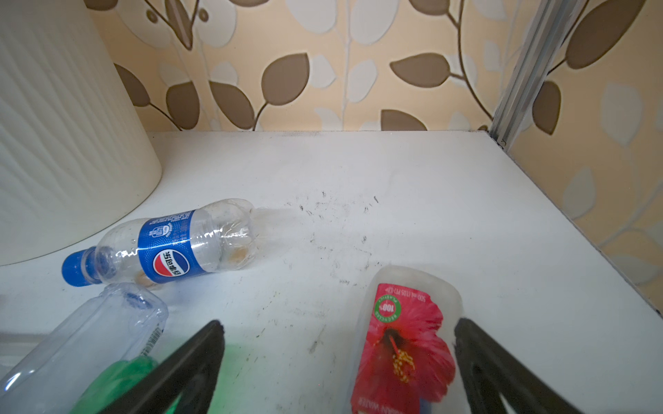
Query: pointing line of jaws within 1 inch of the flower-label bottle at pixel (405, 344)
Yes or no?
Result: no
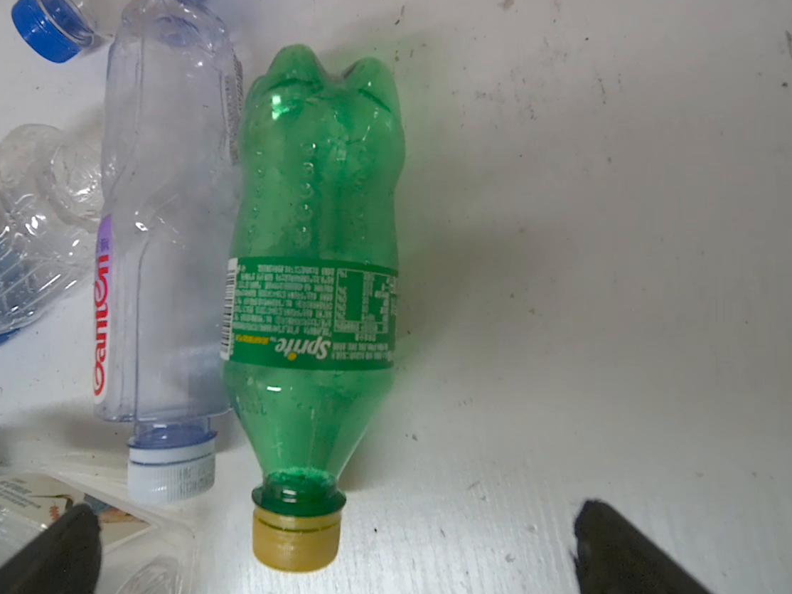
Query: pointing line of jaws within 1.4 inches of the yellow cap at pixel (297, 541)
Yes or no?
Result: no
